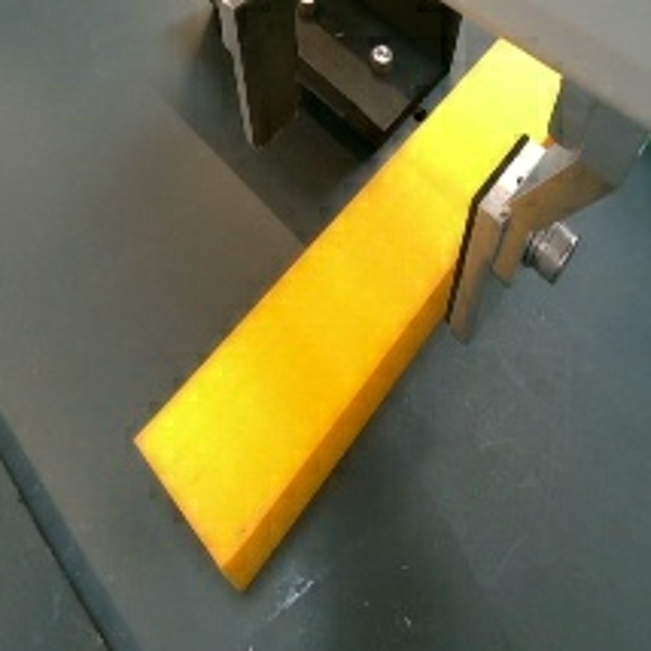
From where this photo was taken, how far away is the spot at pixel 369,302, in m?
0.148
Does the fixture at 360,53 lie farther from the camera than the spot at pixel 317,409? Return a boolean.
True
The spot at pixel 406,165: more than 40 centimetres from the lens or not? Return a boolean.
False
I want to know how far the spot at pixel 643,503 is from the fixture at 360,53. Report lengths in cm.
19.0
